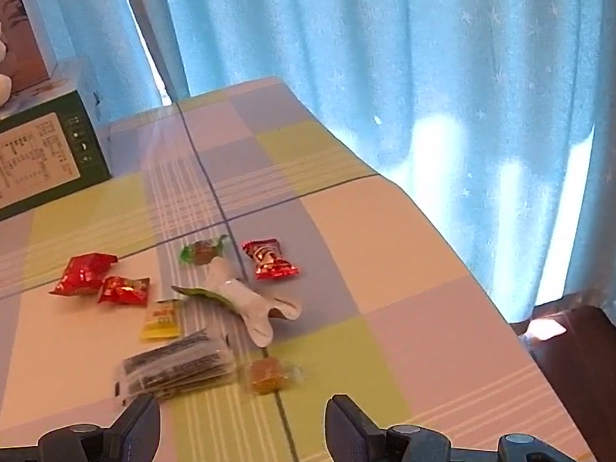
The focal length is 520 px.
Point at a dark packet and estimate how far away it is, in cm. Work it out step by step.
Pixel: (175, 360)
Endpoints: (114, 384), (229, 349)
Apparent span = √((229 − 114)² + (384 − 349)²) = 120 px
Real span ≈ 8.7 cm
Depth = focal length × real span / apparent span = 520 × 8.7 / 120 = 37.7 cm
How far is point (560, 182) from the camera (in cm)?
90.9
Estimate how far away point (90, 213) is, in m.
0.593
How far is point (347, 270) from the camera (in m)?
0.427
